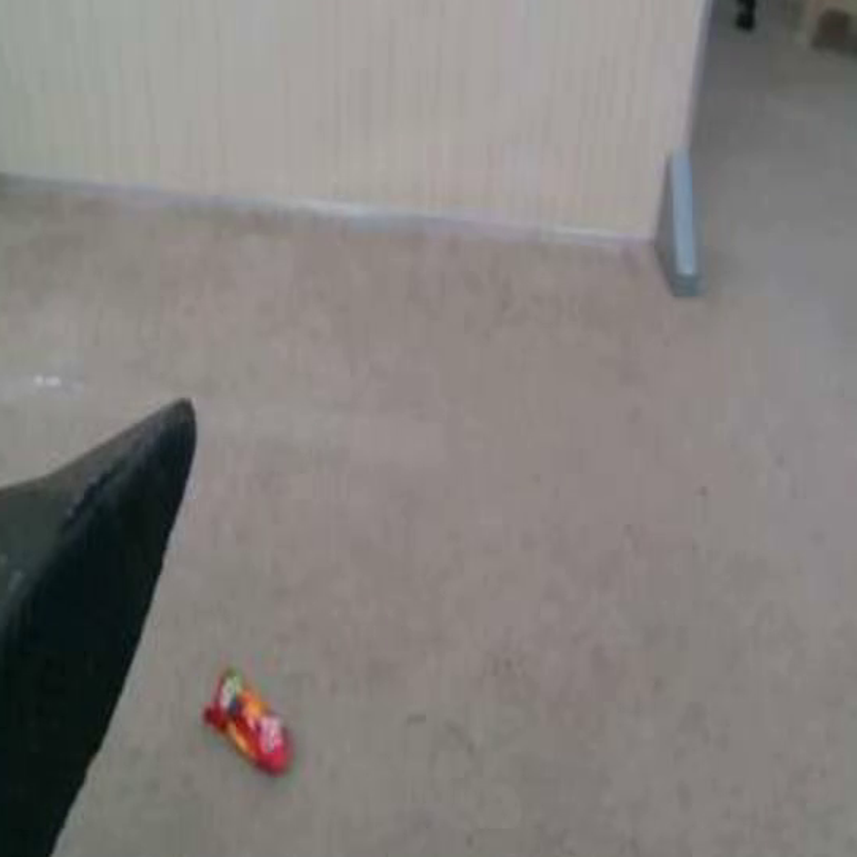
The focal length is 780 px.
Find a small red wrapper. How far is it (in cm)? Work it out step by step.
Position in the image: (247, 721)
Edge pixels: (214, 691), (289, 761)
Span in the image = √((289 - 214)² + (761 - 691)²) = 103 px
True span ≈ 6.7 cm
Depth = focal length × true span / span in the image = 780 × 6.7 / 103 = 50.7 cm
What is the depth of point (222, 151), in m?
1.116
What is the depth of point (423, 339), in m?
0.896
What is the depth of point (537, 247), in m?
1.103
